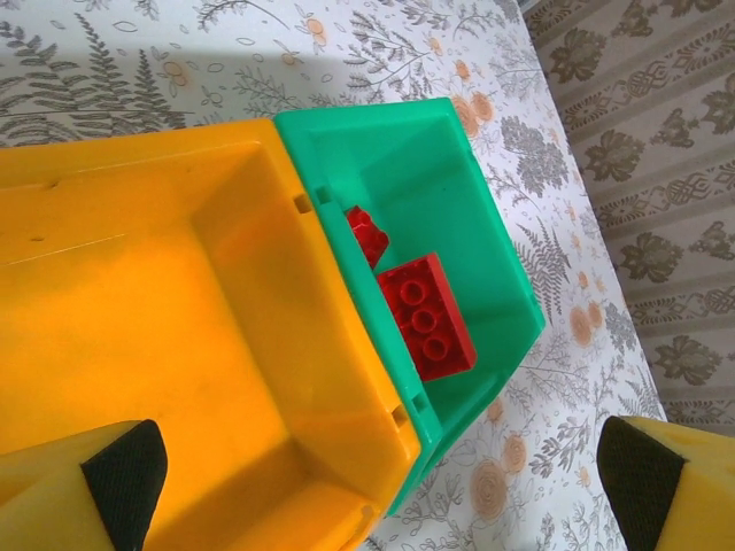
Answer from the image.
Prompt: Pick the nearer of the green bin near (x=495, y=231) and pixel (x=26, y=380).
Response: pixel (x=26, y=380)

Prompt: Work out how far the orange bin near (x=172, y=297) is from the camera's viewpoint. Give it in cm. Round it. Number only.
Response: 20

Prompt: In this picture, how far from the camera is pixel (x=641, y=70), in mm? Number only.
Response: 534

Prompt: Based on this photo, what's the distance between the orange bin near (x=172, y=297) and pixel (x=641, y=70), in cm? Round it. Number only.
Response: 59

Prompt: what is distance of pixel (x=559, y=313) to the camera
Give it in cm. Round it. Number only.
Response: 43

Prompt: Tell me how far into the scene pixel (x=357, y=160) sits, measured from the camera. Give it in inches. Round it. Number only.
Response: 10

